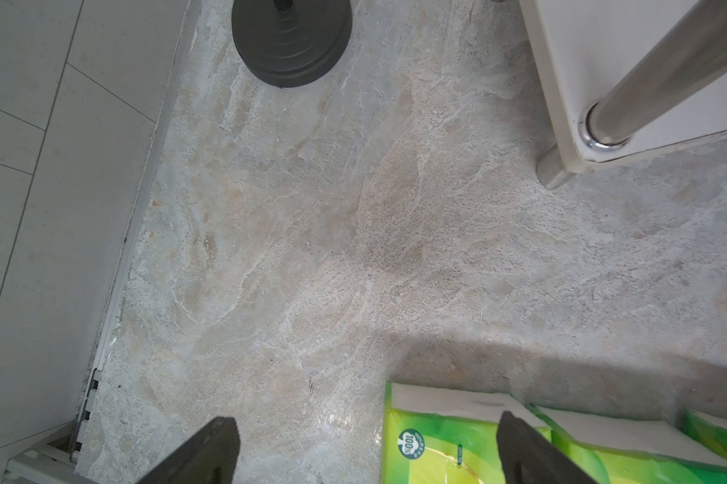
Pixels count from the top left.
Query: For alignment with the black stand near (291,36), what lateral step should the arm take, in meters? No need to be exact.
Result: left 0.07
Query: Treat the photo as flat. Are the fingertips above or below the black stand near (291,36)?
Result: below
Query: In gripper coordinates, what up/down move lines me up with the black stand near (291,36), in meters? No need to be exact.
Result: up 0.14
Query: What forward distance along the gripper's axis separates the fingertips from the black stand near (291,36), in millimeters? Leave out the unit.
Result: 243
